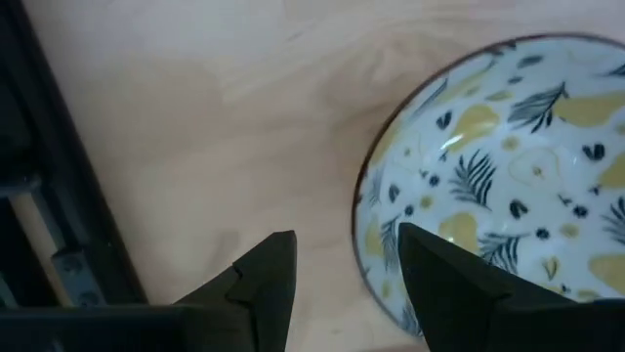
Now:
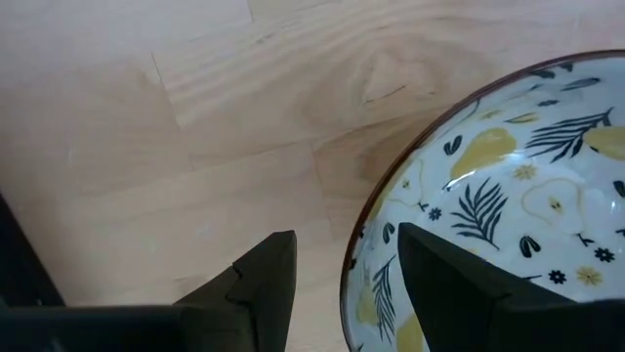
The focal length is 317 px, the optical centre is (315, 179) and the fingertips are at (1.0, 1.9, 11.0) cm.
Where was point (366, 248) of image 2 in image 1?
[374, 200]
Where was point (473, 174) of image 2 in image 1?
[464, 145]
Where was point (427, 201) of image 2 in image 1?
[426, 169]
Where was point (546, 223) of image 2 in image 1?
[531, 187]
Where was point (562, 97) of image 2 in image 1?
[522, 74]
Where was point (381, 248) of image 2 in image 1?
[387, 205]
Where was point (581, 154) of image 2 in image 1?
[553, 125]
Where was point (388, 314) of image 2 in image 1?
[394, 257]
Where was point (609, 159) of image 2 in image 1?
[576, 127]
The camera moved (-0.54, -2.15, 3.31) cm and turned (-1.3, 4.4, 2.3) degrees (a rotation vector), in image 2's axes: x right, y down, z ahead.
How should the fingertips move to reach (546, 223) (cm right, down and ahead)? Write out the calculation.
In image 1: (531, 187)
Lens distortion: small
With the camera's turn undone = (531, 187) rotated by (1.3, -4.4, -2.3) degrees = (497, 172)
Parallax in y = 172 − 223 = -51 px
Pixels from centre = 172 − 179 = -7 px
Depth = (focal length × move down − pixels from centre × move ahead) / parallax = (317 × (-2.15) − (-7) × 3.31) / (-51) = (-681.55 − (-23.17)) / (-51) = -658.38 / (-51) = 12.9 cm
Right of the camera = (x − centre x) × depth / focal length = (546 − 315) × 12.9 / 317 = 9.4 cm
Down from the camera = (y − centre y) × depth / focal length = (223 − 179) × 12.9 / 317 = 1.8 cm
Offset = (right, down, depth) − fingertips = (9.4, 1.8, 12.9) − (1.0, 1.9, 11.0) = (8.4, -0.1, 1.9) cm
Between the fingers? no
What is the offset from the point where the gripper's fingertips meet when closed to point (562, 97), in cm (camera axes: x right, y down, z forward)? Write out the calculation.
In image 1: (522, 74)
Lens distortion: small
With the camera's turn undone = (522, 74) rotated by (1.3, -4.4, -2.3) degrees = (486, 63)
Parallax in x = 486 − 562 = -76 px
Pixels from centre = 486 − 315 = 171 px
Depth = (focal length × move right − pixels from centre × move ahead) / parallax = (317 × (-0.54) − 171 × 3.31) / (-76) = (-171.18 − 566.01) / (-76) = -737.19 / (-76) = 9.7 cm
Right of the camera ≈ 7.7 cm
Down from the camera ≈ -2.6 cm
Offset = (right, down, depth) − fingertips = (7.7, -2.6, 9.7) − (1.0, 1.9, 11.0) = (6.7, -4.5, -1.3) cm
Between the fingers? no
